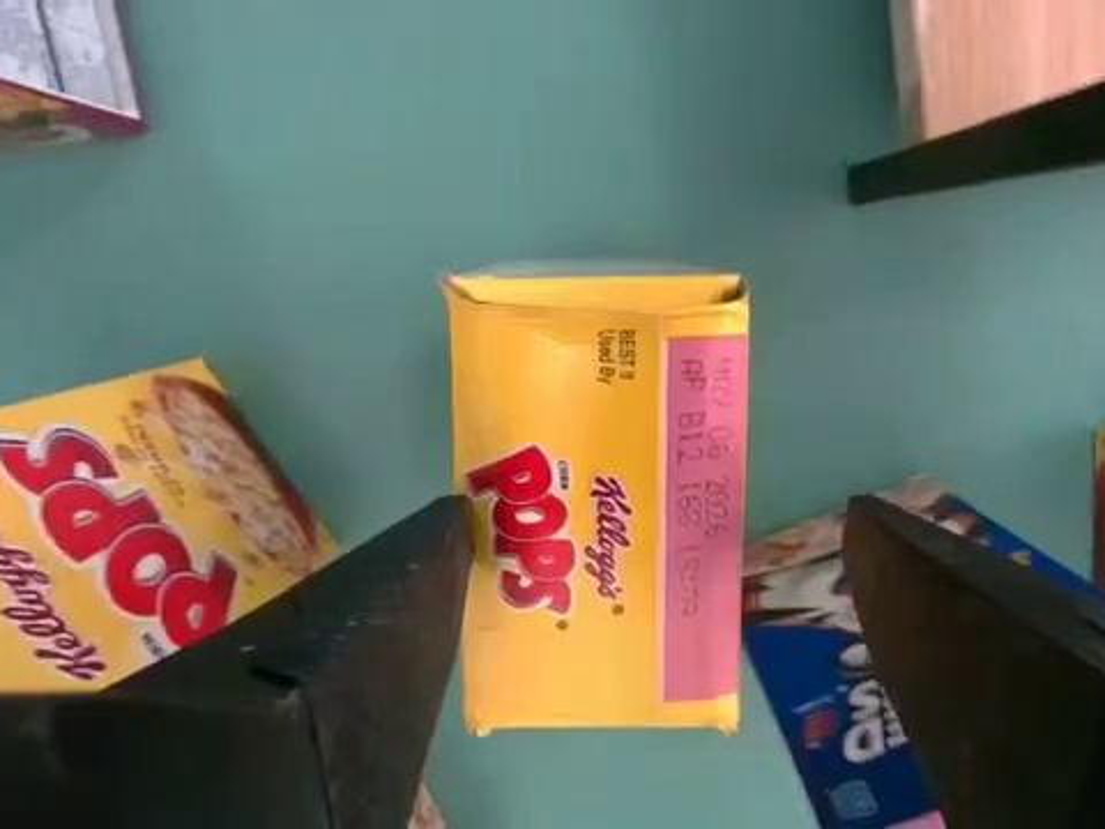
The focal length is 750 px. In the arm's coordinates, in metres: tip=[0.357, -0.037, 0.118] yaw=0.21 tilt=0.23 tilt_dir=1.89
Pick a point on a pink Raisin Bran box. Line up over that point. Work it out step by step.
Pink Raisin Bran box: pixel (1, 72)
Where the gripper would land: (678, 534)
Error right in the image ~ -0.136 m
Error up in the image ~ 0.081 m
Image right, in the arm's axes = (cos(yaw), sin(yaw)) = (cos(0.21), sin(0.21)) = (0.978, 0.208)
Image up, in the arm's axes = (-sin(yaw), cos(yaw)) = (-0.208, 0.978)
Move = error right * image right + error up * image up = -0.136 * (0.978, 0.208) + 0.081 * (-0.208, 0.978) = (-0.150, 0.051) m
New position = tip + move = (0.357, -0.037) + (-0.150, 0.051) = (0.207, 0.014) m
Distance to move = sqrt((-0.150)**2 + 0.051**2) = 0.158 m
Lined up before the move (within 0.02 m)? 0.158 >= 0.02, so no
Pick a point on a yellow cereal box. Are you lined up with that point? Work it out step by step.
Yellow cereal box: pixel (599, 358)
Where the gripper would land: (678, 534)
Error right in the image ~ -0.011 m
Error up in the image ~ 0.027 m
Image right, in the arm's axes = (cos(yaw), sin(yaw)) = (cos(0.21), sin(0.21)) = (0.978, 0.208)
Image up, in the arm's axes = (-sin(yaw), cos(yaw)) = (-0.208, 0.978)
Move = error right * image right + error up * image up = -0.011 * (0.978, 0.208) + 0.027 * (-0.208, 0.978) = (-0.016, 0.024) m
New position = tip + move = (0.357, -0.037) + (-0.016, 0.024) = (0.341, -0.013) m
Distance to move = sqrt((-0.016)**2 + 0.024**2) = 0.029 m
Lined up (within 0.02 m)? 0.029 >= 0.02, so no
